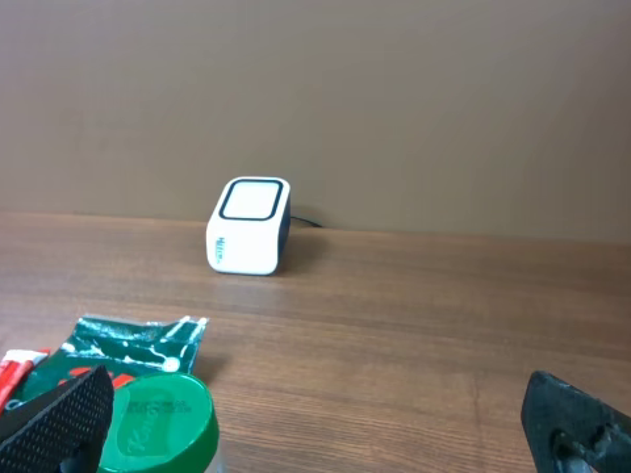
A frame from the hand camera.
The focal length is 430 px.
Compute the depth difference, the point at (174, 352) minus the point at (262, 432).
Roughly 4.8 centimeters.
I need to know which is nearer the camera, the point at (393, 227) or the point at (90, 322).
The point at (90, 322).
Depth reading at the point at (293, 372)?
Roughly 37.0 centimeters.
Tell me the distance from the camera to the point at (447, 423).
Roughly 31.7 centimeters.
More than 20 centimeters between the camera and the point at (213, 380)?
Yes.
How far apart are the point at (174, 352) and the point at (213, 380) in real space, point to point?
Roughly 4.1 centimeters.
